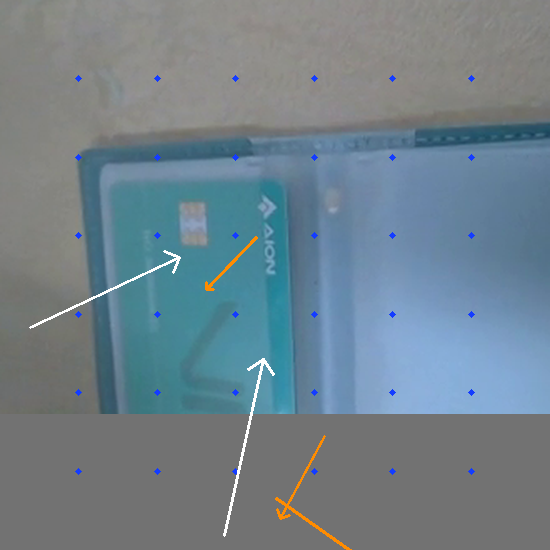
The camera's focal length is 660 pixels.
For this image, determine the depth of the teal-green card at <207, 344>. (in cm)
17.0
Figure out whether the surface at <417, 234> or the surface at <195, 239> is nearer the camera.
surface at <417, 234>
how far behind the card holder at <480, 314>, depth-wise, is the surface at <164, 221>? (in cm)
3.7
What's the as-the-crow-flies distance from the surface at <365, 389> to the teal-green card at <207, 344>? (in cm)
4.4
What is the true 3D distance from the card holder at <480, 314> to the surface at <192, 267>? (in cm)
7.3
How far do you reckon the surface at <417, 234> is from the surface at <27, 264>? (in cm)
13.6
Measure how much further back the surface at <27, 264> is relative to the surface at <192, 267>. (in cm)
4.8
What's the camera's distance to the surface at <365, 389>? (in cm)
15.1
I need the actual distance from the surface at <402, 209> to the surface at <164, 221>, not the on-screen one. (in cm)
6.4
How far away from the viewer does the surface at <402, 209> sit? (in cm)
14.3
